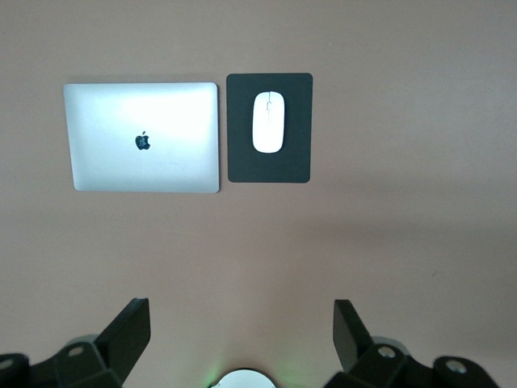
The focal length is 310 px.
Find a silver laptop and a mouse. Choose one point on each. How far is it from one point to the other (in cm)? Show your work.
Silver laptop: at (140, 137), depth ~ 61.6 cm
Mouse: at (268, 105), depth ~ 58.5 cm
Difference in the image plane ~ 25.7 cm
Depth difference = 61.6 - 58.5 = 3.1 cm
Total distance = sqrt(difference in the image plane**2 + depth difference**2) = sqrt(25.7**2 + 3.1**2) = 25.9 cm
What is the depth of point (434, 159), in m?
0.608
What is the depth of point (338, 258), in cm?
65.6
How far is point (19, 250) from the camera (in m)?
0.682
